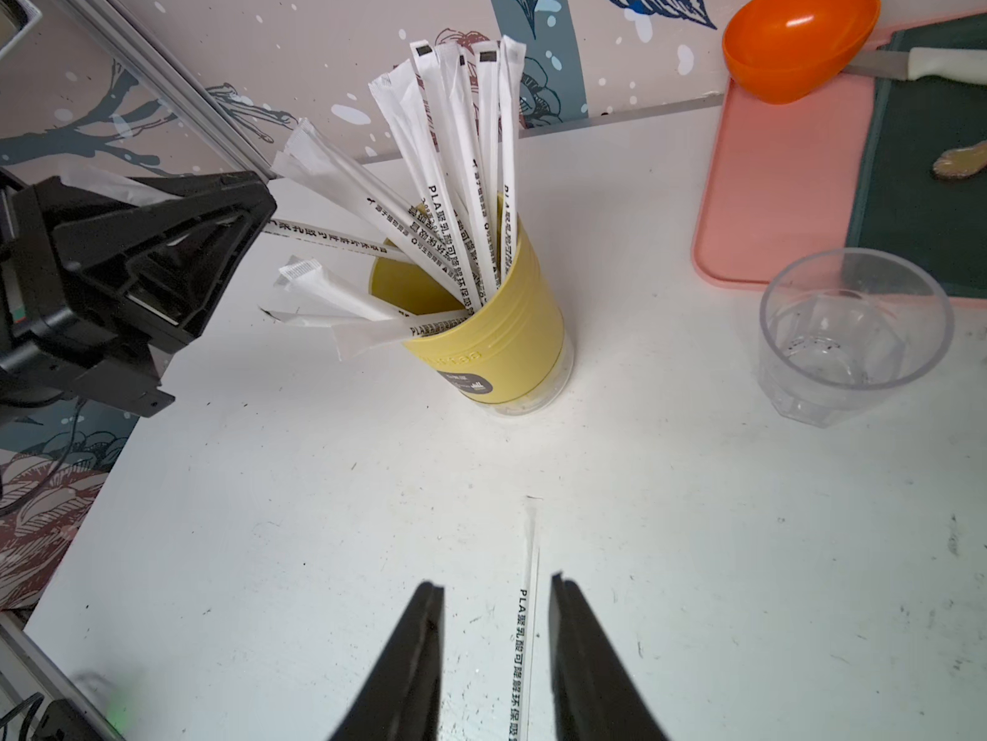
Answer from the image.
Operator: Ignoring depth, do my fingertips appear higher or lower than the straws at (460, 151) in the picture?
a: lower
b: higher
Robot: a
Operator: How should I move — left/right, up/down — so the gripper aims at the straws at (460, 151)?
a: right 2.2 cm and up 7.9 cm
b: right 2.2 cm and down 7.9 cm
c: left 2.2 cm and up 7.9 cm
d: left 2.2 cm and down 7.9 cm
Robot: c
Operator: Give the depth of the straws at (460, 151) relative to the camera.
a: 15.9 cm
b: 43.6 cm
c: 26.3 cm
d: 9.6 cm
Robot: c
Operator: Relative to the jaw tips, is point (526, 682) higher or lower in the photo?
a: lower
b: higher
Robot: a
